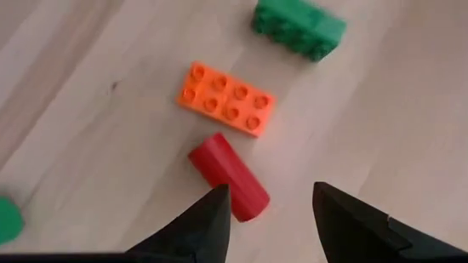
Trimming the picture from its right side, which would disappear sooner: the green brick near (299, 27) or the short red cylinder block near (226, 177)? The green brick.
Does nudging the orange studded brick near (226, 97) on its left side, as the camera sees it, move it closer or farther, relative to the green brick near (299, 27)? Closer.
